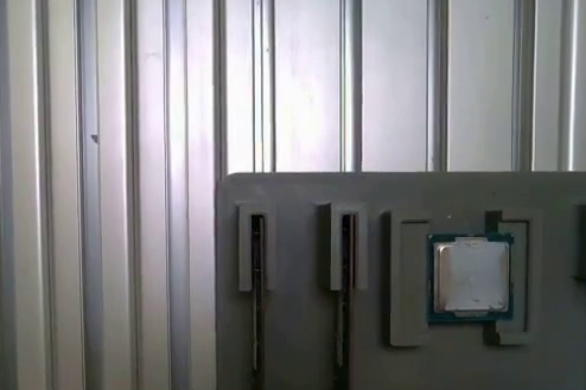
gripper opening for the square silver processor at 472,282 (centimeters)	3.2
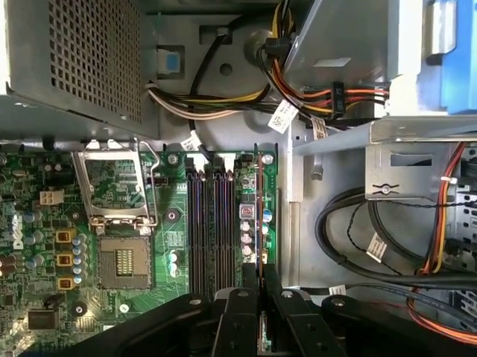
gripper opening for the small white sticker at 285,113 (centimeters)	1.3
